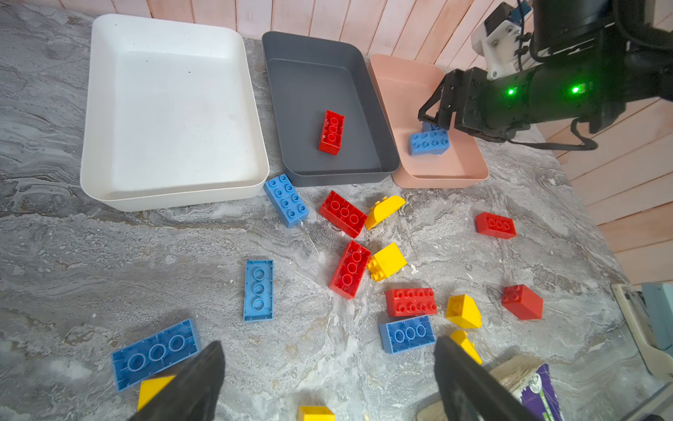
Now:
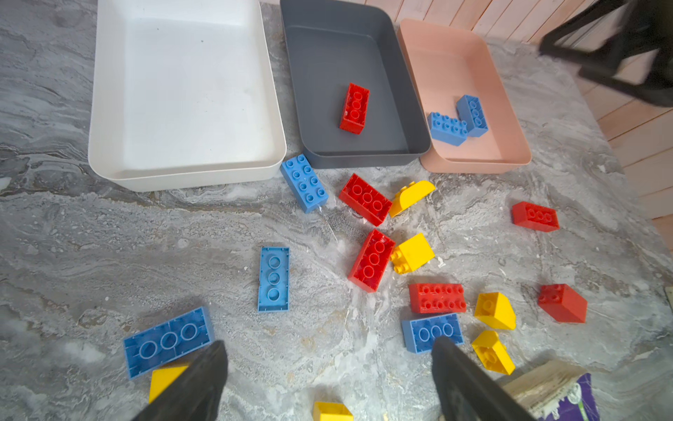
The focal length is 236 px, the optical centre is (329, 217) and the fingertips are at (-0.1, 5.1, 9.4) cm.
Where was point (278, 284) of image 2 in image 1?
[263, 295]
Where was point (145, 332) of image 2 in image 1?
[133, 346]
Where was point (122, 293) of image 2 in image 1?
[109, 309]
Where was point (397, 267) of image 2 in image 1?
[373, 275]
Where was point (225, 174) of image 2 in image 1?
[212, 193]
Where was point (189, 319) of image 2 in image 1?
[177, 331]
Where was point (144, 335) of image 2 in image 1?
[132, 348]
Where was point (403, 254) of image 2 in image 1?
[378, 263]
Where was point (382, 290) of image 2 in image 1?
[361, 297]
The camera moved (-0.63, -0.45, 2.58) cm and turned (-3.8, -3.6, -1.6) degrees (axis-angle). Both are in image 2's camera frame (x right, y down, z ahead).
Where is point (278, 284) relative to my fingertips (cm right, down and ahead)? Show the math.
In image 1: (263, 295)
Lens distortion: small
With the camera's turn undone = (263, 295) rotated by (3.8, 3.6, 1.6) degrees = (278, 275)
Shift in y = 275 - 284 = -9 px, too small to triangulate
Depth ≈ 25.7 cm
Right of the camera ≈ -5.6 cm
Down from the camera ≈ 6.9 cm
Offset = (right, down, depth) - fingertips = (-5.6, 6.9, 25.7) - (-0.1, 5.1, 9.4) = (-5.5, 1.8, 16.3) cm
Is that point where the fingertips would close? no
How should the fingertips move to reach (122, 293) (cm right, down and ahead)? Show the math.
In image 1: (109, 309)
Lens distortion: small
With the camera's turn undone = (109, 309) rotated by (3.8, 3.6, 1.6) degrees = (137, 282)
Shift in x = 137 - 122 = 15 px
Pixels from centre = 137 - 329 = -192 px
Depth = (focal length * move right - pixels from centre * move ahead) / shift = (236 * (-0.63) - (-192) * 2.58) / 15 = (-148.68 - (-495.36)) / 15 = 346.68 / 15 = 23.1 cm
Right of the camera ≈ -20.3 cm
Down from the camera ≈ 7.0 cm
Offset = (right, down, depth) - fingertips = (-20.3, 7.0, 23.1) - (-0.1, 5.1, 9.4) = (-20.2, 1.9, 13.7) cm
Is that point where the fingertips would close? no
